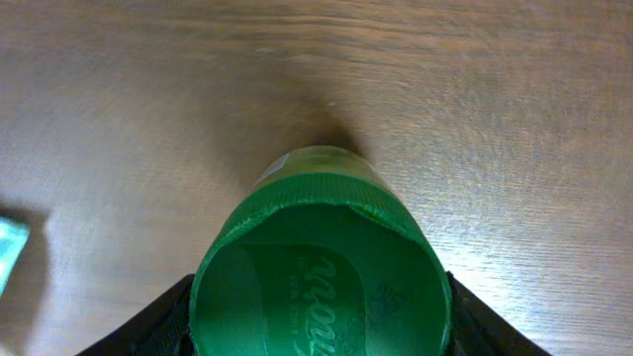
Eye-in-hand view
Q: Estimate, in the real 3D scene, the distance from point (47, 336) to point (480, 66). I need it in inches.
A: Approximately 11.5 inches.
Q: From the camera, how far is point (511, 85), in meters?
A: Approximately 0.150 meters.
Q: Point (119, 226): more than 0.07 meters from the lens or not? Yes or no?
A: Yes.
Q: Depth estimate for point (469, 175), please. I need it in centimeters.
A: Approximately 16.2 centimeters.
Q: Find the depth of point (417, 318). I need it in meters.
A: Approximately 0.079 meters.
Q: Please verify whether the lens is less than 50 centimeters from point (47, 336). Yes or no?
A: Yes.
